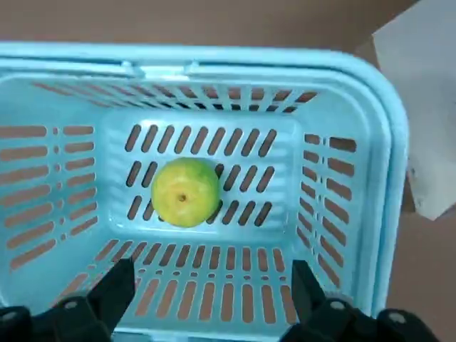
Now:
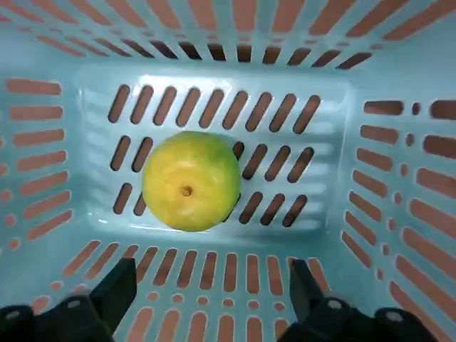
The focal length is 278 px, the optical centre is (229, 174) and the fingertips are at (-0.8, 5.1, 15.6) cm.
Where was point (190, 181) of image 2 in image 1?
[184, 191]
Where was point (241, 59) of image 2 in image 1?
[217, 108]
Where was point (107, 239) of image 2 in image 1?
[123, 238]
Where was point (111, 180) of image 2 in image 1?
[126, 194]
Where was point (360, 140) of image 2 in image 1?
[303, 160]
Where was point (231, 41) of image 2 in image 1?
[207, 99]
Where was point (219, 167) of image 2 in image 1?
[204, 180]
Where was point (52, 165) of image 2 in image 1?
[86, 183]
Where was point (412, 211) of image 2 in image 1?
[325, 205]
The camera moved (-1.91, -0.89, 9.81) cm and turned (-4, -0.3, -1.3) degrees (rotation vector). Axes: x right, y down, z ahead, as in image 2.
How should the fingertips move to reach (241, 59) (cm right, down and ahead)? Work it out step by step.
Same point in image 1: (217, 108)
Lens distortion: small
With the camera's turn undone = (217, 108) rotated by (4, 0.3, 1.3) degrees = (220, 87)
Parallax in y = 87 - 59 = 28 px
Pixels from centre = 87 - 174 = -87 px
Depth = (focal length × move down - pixels from centre × move ahead) / parallax = (278 × (-0.89) - (-87) × 9.81) / 28 = (-247.42 - (-853.47)) / 28 = 606.05 / 28 = 21.6 cm
Right of the camera ≈ 1.0 cm
Down from the camera ≈ -9.1 cm
Offset = (right, down, depth) - fingertips = (1.0, -9.1, 21.6) - (-0.8, 5.1, 15.6) = (1.8, -14.2, 6.0) cm
Would closing now pinch that exact spot? no
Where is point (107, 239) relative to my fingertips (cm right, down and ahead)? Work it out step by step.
Same point in image 1: (123, 238)
Lens distortion: small
With the camera's turn undone = (123, 238) rotated by (4, 0.3, 1.3) degrees = (125, 215)
Parallax in y = 215 - 239 = -24 px
Pixels from centre = 215 - 174 = 41 px
Depth = (focal length × move down - pixels from centre × move ahead) / parallax = (278 × (-0.89) - 41 × 9.81) / (-24) = (-247.42 - 402.21) / (-24) = -649.63 / (-24) = 27.1 cm
Right of the camera ≈ -12.0 cm
Down from the camera ≈ 6.3 cm
Offset = (right, down, depth) - fingertips = (-12.0, 6.3, 27.1) - (-0.8, 5.1, 15.6) = (-11.2, 1.2, 11.5) cm
Would closing now pinch that exact spot? no
